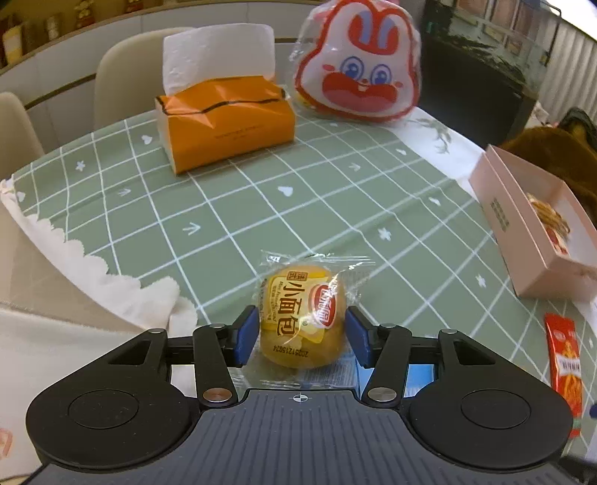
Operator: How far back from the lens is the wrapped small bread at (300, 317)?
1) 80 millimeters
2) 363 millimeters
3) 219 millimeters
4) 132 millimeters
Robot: 4
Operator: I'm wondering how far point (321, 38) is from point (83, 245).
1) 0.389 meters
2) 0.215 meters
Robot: 1
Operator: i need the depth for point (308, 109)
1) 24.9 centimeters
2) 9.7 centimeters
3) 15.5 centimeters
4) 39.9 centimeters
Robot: 4
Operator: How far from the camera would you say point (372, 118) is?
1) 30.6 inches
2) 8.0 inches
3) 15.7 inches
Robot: 3
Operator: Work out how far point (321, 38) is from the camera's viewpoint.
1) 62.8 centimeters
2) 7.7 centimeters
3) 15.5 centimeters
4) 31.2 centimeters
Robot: 4
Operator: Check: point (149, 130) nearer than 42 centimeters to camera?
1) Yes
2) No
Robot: 1
